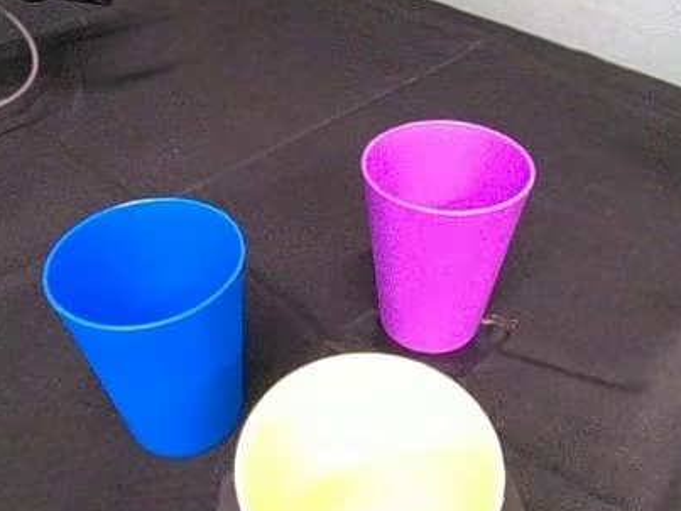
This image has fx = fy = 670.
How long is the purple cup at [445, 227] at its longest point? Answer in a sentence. The true length of the purple cup at [445, 227], not its pixel size, is 9.3 centimetres.
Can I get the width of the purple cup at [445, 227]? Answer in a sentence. The breadth of the purple cup at [445, 227] is about 5.3 centimetres.
